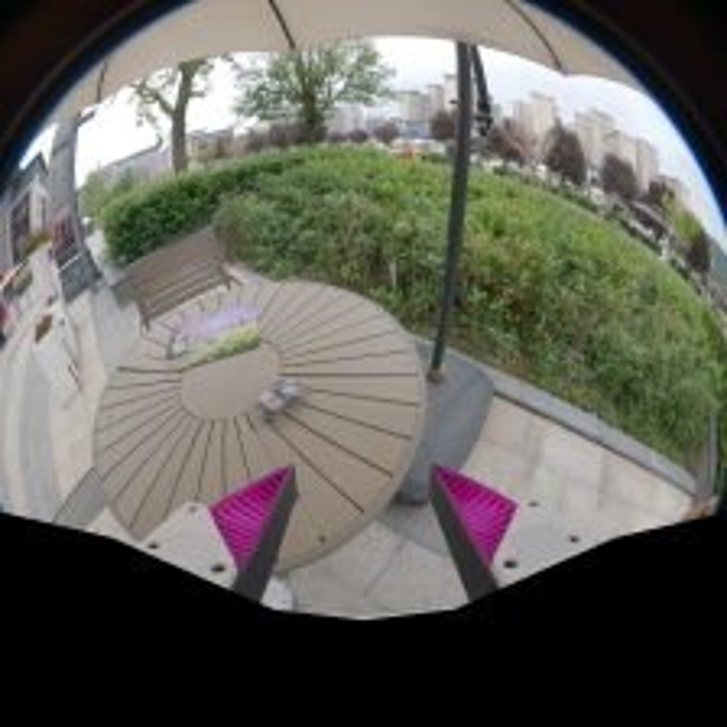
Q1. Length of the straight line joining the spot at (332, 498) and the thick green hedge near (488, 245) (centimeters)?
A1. I get 155.6 centimeters.

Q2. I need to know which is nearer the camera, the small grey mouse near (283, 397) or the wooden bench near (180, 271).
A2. the small grey mouse

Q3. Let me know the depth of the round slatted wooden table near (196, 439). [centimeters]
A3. It's 45.8 centimeters away.

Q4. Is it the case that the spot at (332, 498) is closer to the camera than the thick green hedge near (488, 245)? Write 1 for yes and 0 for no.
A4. 1

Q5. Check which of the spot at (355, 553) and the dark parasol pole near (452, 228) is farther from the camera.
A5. The spot at (355, 553), I'd say.

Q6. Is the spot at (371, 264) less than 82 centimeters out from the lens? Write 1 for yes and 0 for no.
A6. 0

